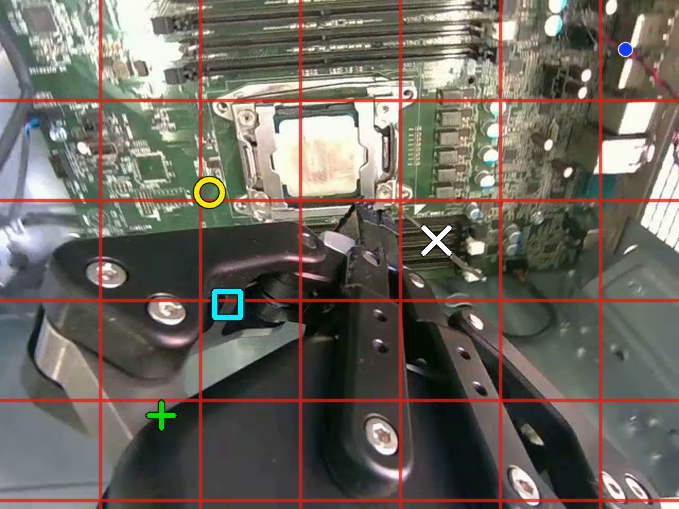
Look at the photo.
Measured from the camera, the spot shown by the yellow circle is 23.8 centimetres away.
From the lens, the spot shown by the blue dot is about 19.3 centimetres away.
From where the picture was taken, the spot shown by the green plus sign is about 6.0 centimetres away.
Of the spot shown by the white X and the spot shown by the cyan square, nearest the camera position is the spot shown by the cyan square.
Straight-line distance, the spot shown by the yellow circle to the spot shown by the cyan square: 15.8 centimetres.
